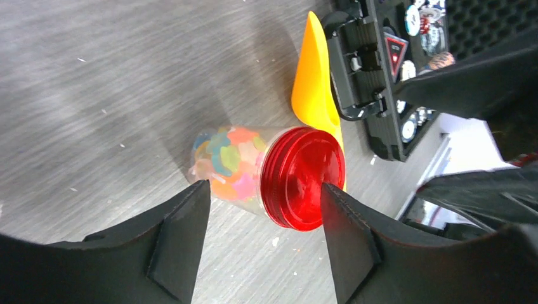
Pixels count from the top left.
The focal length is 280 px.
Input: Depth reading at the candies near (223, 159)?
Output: 19.2 centimeters.
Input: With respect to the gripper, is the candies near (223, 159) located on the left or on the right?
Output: Left.
